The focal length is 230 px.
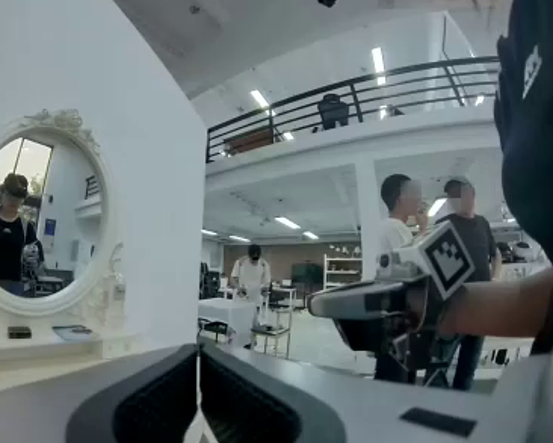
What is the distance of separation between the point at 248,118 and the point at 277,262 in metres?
3.167

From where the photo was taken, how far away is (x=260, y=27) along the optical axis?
11.149ft

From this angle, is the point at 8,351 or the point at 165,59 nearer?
the point at 8,351

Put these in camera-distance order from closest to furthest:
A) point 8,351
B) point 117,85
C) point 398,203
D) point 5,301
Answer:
point 8,351 < point 5,301 < point 117,85 < point 398,203

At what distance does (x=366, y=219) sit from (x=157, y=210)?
7.742 feet

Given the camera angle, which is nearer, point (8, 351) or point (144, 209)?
point (8, 351)

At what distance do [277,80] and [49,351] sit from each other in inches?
209.62

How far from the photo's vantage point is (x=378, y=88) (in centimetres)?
334.3

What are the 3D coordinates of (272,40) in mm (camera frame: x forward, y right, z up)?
(3555, 142, 3155)

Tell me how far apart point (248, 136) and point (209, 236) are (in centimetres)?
202.3

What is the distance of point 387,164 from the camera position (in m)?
2.903

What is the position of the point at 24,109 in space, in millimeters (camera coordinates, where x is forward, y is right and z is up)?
(393, -744, 387)

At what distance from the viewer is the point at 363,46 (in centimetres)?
401.7

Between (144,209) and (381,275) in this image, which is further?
(144,209)

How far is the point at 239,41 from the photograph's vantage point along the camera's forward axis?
11.731 feet

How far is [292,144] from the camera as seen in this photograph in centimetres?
322.3

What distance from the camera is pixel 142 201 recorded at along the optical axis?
2.913ft

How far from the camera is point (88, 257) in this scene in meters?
0.620

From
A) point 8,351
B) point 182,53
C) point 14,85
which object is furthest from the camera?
point 182,53

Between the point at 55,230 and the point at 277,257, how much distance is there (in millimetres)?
4999

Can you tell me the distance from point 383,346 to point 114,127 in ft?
3.540

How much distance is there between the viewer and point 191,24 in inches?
126.21

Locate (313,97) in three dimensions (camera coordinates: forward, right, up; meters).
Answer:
(3.830, 0.718, 2.090)
